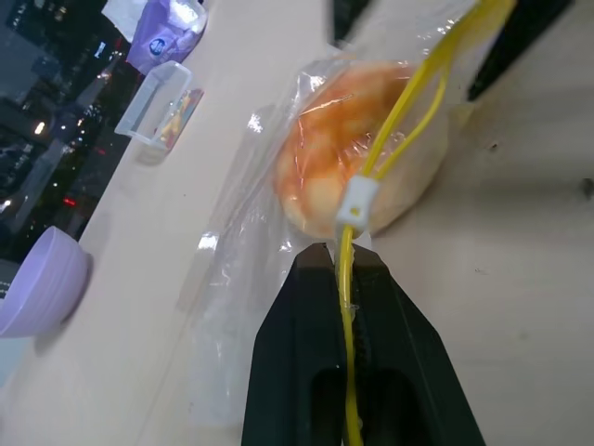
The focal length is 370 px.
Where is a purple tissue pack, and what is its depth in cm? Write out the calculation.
Position in the image: (172, 25)
Endpoints: (137, 24), (194, 47)
Size in pixels = √((194 − 137)² + (47 − 24)²) = 61 px
True size ≈ 9.2 cm
Depth = focal length × true size / size in pixels = 370 × 9.2 / 61 = 55.8 cm
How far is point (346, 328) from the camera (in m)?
0.067
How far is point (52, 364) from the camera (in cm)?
41.9
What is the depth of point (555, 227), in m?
0.124
